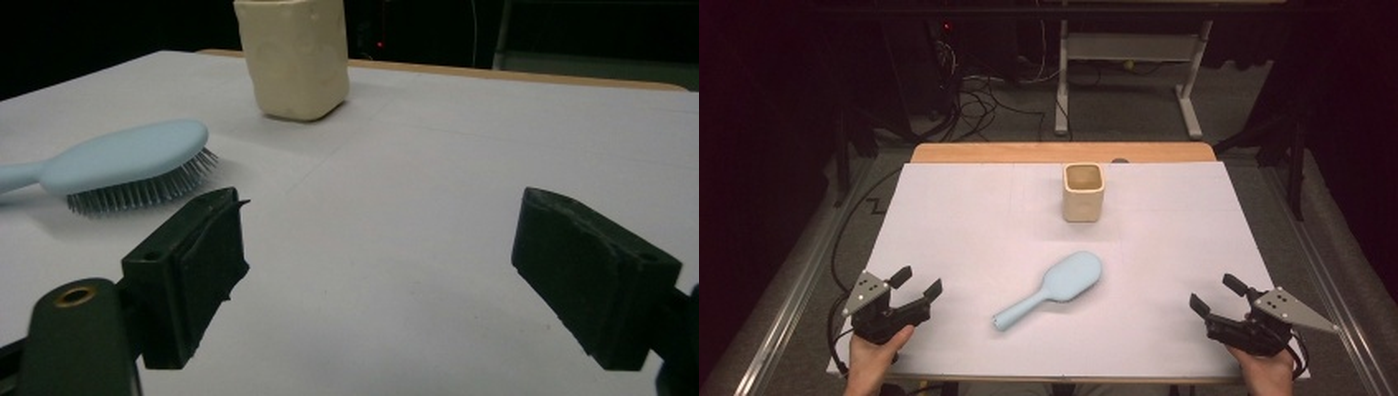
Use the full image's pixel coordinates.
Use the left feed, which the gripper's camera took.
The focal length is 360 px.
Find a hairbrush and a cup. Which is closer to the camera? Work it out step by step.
Hairbrush: at (124, 162), depth ≈ 22.6 cm
Cup: at (293, 53), depth ≈ 30.7 cm
Compare the depths: 22.6 < 30.7
Closer to the camera: hairbrush
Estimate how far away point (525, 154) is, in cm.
27.5
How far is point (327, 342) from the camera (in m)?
0.160
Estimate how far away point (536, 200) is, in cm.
9.0
